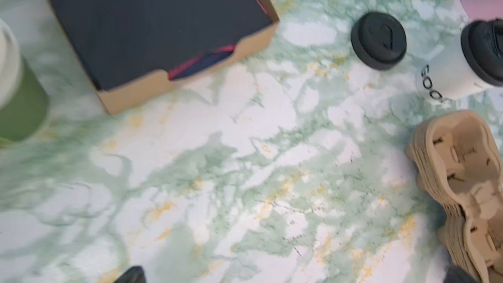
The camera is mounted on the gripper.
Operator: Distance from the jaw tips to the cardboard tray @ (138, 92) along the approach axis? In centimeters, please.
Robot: 22.4
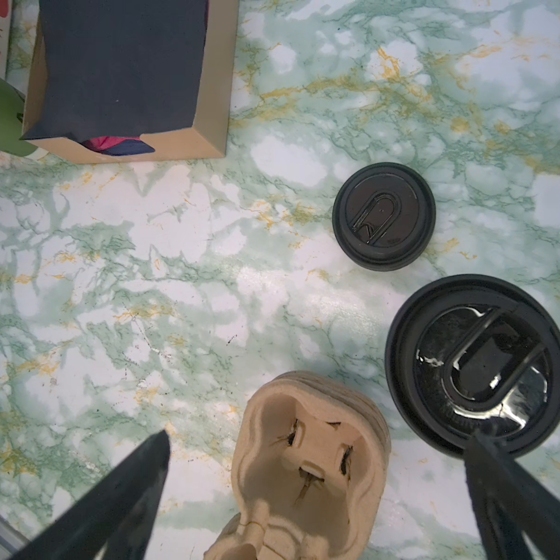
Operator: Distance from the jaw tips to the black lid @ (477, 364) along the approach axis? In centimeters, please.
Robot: 5.4
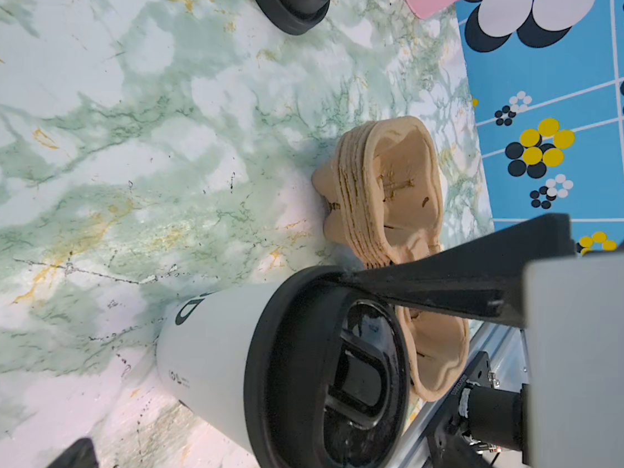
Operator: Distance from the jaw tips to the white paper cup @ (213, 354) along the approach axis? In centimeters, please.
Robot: 6.6
